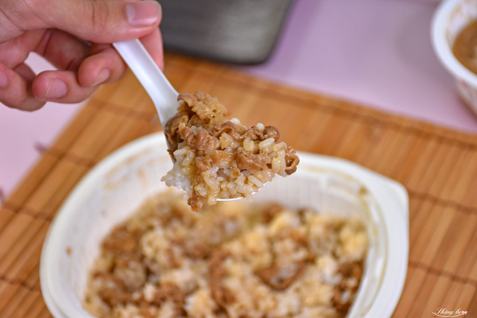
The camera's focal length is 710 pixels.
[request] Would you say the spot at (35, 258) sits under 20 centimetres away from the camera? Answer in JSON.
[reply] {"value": false}
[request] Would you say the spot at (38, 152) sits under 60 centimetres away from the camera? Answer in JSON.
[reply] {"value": true}
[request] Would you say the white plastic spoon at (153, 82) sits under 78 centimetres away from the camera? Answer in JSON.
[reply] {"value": true}
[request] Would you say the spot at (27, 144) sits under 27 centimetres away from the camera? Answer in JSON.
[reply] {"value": false}
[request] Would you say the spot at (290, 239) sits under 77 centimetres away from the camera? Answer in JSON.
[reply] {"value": true}
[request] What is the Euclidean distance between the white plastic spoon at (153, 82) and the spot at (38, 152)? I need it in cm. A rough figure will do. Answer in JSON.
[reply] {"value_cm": 12}
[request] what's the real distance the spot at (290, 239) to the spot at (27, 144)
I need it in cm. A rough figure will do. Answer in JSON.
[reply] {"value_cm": 17}
